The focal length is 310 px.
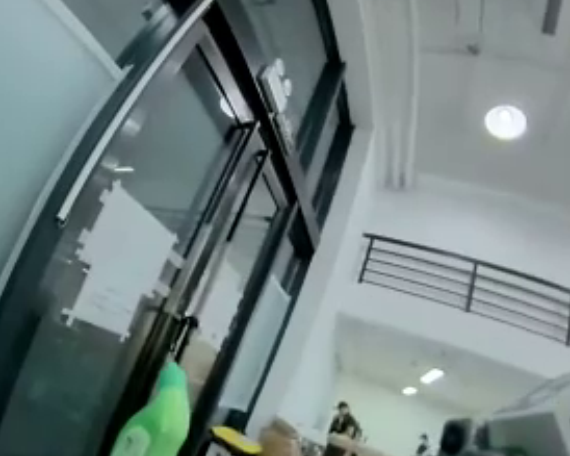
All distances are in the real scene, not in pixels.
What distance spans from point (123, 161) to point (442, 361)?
16.584ft

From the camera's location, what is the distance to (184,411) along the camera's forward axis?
265 millimetres

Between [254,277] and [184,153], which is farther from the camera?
[254,277]

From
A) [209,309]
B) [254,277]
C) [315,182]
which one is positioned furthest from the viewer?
[315,182]

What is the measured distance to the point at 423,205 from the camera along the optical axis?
525.9 cm

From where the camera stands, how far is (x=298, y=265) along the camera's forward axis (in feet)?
11.685

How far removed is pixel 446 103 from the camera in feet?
13.710

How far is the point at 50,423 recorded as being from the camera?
0.854 meters

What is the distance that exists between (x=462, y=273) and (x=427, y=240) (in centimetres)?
71.5

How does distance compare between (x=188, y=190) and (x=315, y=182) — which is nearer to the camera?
(x=188, y=190)

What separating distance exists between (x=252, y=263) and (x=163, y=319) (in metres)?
1.037

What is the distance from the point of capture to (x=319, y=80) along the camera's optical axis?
11.760 ft

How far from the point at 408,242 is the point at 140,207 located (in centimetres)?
437.5

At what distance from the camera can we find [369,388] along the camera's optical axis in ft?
17.931

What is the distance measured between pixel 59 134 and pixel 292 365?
278.2cm

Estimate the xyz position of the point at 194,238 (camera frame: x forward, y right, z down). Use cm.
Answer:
(163.0, -46.6, 4.2)

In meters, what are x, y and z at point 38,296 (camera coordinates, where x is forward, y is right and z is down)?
(0.832, -0.814, 0.184)

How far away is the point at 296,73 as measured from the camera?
117.71 inches

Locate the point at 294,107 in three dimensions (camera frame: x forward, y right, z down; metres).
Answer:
(3.027, 0.107, -1.104)

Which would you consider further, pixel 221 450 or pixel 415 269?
pixel 415 269

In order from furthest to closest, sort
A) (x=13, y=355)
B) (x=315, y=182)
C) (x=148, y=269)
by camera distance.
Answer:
1. (x=315, y=182)
2. (x=148, y=269)
3. (x=13, y=355)

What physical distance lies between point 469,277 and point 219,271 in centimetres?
398.0

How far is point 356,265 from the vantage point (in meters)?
4.803
